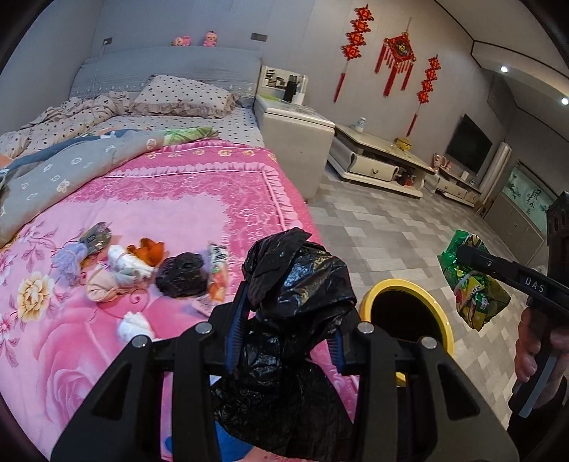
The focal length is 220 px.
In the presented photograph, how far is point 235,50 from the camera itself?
1484mm

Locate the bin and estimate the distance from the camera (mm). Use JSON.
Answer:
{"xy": [441, 320], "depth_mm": 410}

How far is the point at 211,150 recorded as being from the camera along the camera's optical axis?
686 mm

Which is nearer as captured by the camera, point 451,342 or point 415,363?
point 415,363

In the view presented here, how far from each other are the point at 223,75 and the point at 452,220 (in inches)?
126.48

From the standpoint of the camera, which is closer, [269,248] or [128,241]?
[269,248]

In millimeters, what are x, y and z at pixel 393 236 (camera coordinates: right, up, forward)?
(840, -45, 1555)

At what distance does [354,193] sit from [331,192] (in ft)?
0.930

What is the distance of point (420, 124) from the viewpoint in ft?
8.040

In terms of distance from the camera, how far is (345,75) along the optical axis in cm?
193.7

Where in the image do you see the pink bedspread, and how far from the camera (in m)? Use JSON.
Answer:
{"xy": [171, 199], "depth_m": 0.453}

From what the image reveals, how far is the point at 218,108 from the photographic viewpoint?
1.292 m

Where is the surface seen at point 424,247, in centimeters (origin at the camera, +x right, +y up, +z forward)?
(116.7, -13.8, 157.3)

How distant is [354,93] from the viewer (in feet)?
6.864

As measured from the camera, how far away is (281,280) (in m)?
0.094

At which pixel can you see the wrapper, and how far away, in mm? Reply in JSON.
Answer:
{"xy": [469, 281], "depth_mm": 145}

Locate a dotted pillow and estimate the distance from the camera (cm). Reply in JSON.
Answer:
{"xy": [181, 96], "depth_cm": 122.7}

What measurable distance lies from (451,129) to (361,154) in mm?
2295

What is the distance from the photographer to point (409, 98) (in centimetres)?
218.3

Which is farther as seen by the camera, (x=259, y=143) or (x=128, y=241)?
(x=259, y=143)

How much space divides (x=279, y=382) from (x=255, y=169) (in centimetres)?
60.5

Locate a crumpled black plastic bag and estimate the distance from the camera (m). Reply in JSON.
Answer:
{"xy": [299, 281], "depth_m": 0.092}
